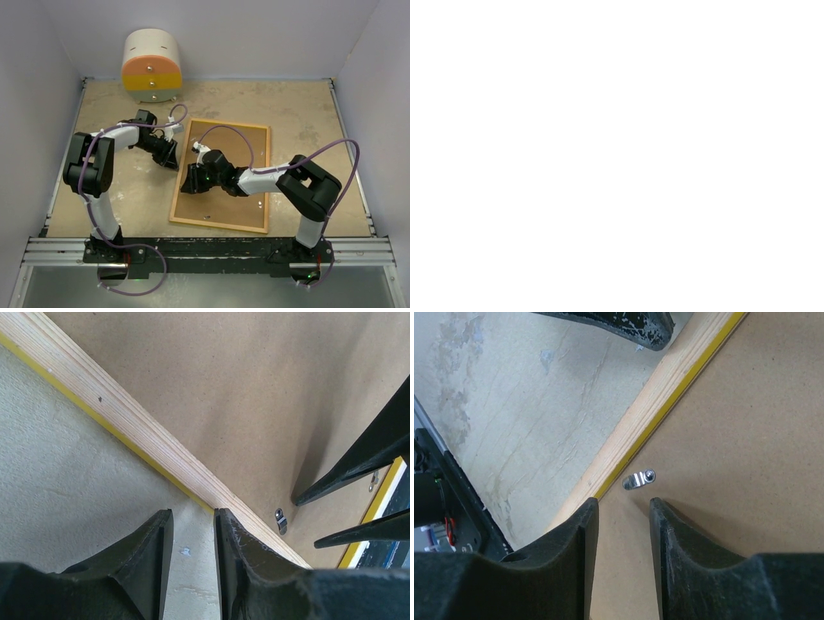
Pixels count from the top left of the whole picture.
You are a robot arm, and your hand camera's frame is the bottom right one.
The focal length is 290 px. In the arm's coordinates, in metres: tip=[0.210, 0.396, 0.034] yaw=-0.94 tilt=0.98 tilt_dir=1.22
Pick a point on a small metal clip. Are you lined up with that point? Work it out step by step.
Small metal clip: pixel (639, 479)
Where the gripper would land, going straight down: (640, 499)
Gap right in the picture ≈ 0.001 m
Gap up in the picture ≈ 0.012 m
Picture right, in the arm's axes = (cos(yaw), sin(yaw)) = (cos(-0.94), sin(-0.94)) = (0.590, -0.808)
Picture up, in the arm's axes = (-sin(yaw), cos(yaw)) = (0.808, 0.590)
Move = gap right × picture right + gap up × picture up = 0.001 × (0.590, -0.808) + 0.012 × (0.808, 0.590) = (0.010, 0.006) m
Goal = tip + move = (0.210, 0.396) + (0.010, 0.006) = (0.220, 0.402) m
Length of the move = √(0.010² + 0.006²) = 0.012 m
Lined up (within 0.02 m)? 0.012 < 0.02, so yes
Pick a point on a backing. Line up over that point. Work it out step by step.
Backing: pixel (790, 443)
Where the gripper would land, going straight down: (640, 499)
Gap right in the picture ≈ 0.073 m
Gap up in the picture ≈ 0.032 m
Picture right, in the arm's axes = (cos(yaw), sin(yaw)) = (cos(-0.94), sin(-0.94)) = (0.590, -0.808)
Picture up, in the arm's axes = (-sin(yaw), cos(yaw)) = (0.808, 0.590)
Move = gap right × picture right + gap up × picture up = 0.073 × (0.590, -0.808) + 0.032 × (0.808, 0.590) = (0.069, -0.040) m
Goal = tip + move = (0.210, 0.396) + (0.069, -0.040) = (0.279, 0.356) m
Length of the move = √(0.069² + (-0.040)²) = 0.080 m
Already lined up (within 0.02 m)? 0.080 ≥ 0.02, so no
